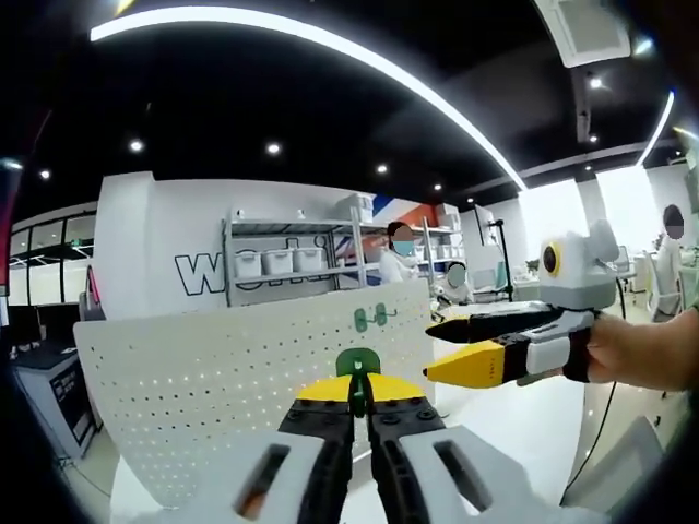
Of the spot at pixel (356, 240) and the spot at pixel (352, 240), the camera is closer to the spot at pixel (356, 240).
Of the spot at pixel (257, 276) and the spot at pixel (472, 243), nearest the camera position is the spot at pixel (257, 276).
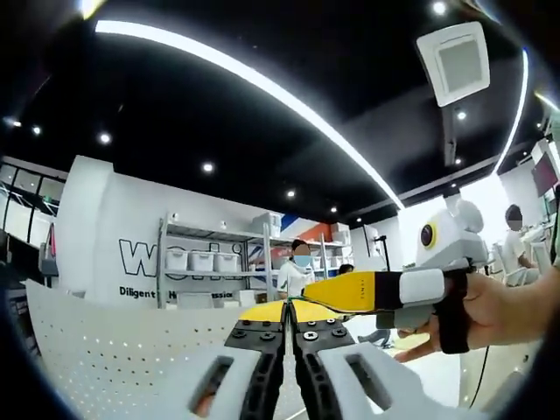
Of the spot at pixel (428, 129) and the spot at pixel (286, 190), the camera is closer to the spot at pixel (428, 129).
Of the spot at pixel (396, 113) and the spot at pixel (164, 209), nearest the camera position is the spot at pixel (396, 113).
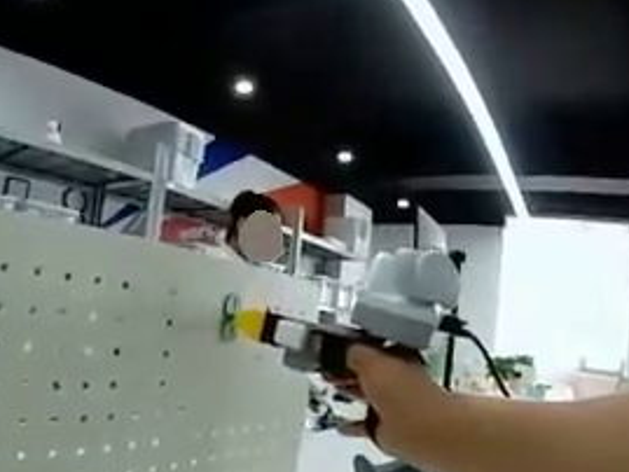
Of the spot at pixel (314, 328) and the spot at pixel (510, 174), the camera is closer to the spot at pixel (314, 328).
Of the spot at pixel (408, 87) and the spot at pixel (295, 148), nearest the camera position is the spot at pixel (408, 87).
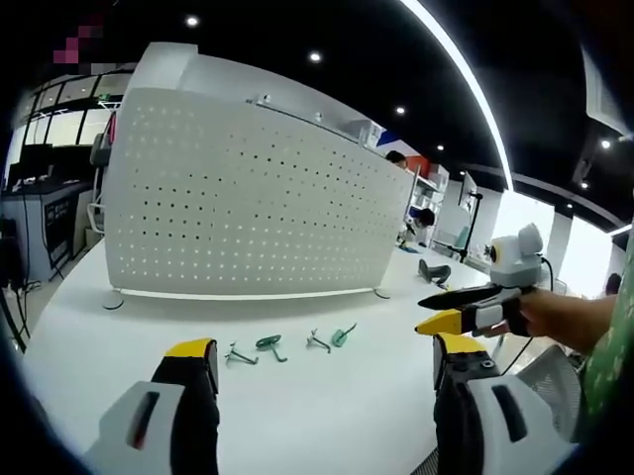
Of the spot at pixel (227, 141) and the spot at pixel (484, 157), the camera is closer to the spot at pixel (227, 141).
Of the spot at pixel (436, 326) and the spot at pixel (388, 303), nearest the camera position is the spot at pixel (436, 326).
